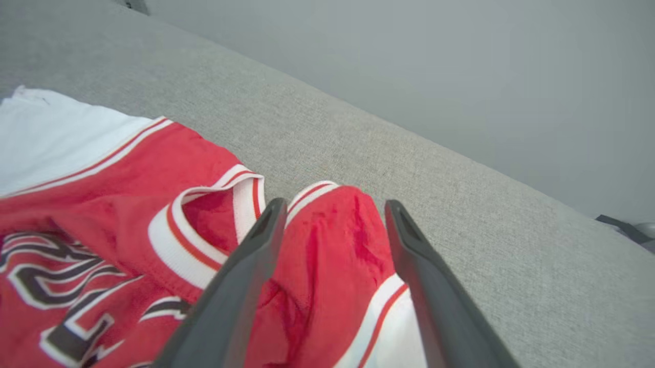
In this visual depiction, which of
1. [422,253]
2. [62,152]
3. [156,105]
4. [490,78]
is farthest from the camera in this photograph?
[490,78]

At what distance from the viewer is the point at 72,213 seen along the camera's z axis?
0.406ft

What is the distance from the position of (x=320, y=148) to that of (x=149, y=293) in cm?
15.2

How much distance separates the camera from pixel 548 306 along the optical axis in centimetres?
17.7

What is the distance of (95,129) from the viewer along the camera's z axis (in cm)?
18.3

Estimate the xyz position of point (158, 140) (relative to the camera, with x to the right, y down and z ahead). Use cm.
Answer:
(-12.1, -3.1, 17.9)

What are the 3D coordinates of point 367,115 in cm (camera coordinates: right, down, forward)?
(4.3, -7.1, 26.4)

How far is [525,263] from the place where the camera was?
19.2 cm

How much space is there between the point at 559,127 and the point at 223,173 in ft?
1.54

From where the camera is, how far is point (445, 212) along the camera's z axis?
20.4cm

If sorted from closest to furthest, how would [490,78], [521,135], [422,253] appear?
[422,253] → [490,78] → [521,135]

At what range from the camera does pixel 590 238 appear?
22.5 cm

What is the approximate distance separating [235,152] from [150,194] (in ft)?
0.21

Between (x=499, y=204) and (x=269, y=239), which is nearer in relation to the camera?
(x=269, y=239)

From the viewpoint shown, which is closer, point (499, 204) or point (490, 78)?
point (499, 204)

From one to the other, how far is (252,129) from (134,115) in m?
0.09

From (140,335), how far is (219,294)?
0.07 metres

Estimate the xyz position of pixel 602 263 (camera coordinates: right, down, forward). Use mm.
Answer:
(243, 71, 209)

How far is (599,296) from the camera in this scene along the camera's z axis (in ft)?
0.62

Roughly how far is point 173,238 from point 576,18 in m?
0.44

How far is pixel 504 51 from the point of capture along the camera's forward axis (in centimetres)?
32.8

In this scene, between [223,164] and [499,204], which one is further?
[499,204]

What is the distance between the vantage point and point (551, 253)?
0.20 m
